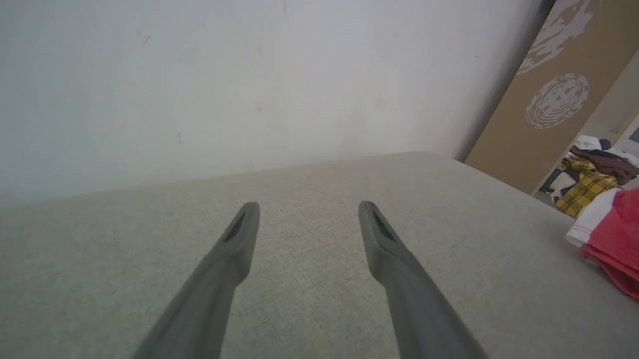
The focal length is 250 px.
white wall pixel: column 249, row 75
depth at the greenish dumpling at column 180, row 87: not in this picture
